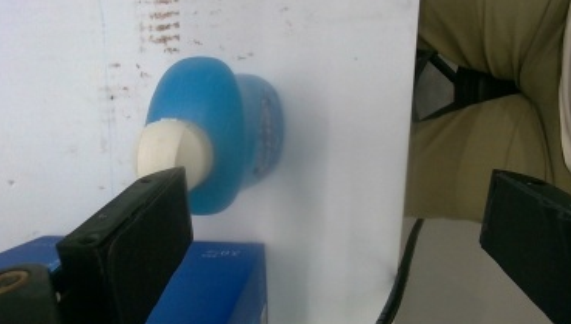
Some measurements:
**Question:** How far from the camera would you say the white cap at pixel (x=174, y=154) is? [centimeters]
**Answer:** Somewhere near 13.9cm.

**Question:** If I'm looking through this camera, how far away is point (x=308, y=222)? [centimeters]
**Answer:** Approximately 33.7cm.

**Question:** how far away is point (x=229, y=306) from the camera in this shot
[centimeters]
**Answer:** About 23.8cm from the camera.

**Question:** So how far away from us is point (x=59, y=151) in this picture? [centimeters]
**Answer:** Close to 35.7cm.

**Question:** Quick one: depth of point (x=327, y=154)? [centimeters]
**Answer:** 32.4cm from the camera.

**Question:** Estimate the distance from the camera to point (x=123, y=96). [centimeters]
**Answer:** Maybe 34.0cm.

